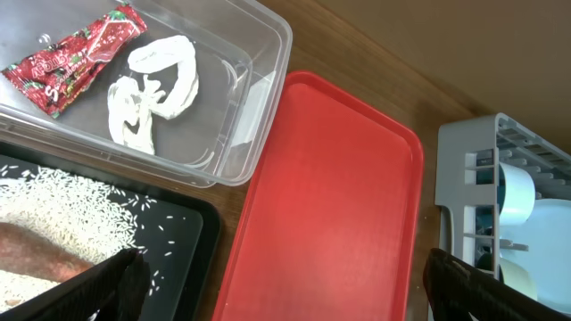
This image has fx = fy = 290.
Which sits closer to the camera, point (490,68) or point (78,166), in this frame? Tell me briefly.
The nearer to the camera, of point (490,68) and point (78,166), is point (78,166).
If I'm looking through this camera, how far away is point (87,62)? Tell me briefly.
The camera is separated from point (87,62) by 28.4 centimetres.
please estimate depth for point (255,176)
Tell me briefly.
Along the camera's viewing axis, point (255,176) is 36.4 centimetres out.
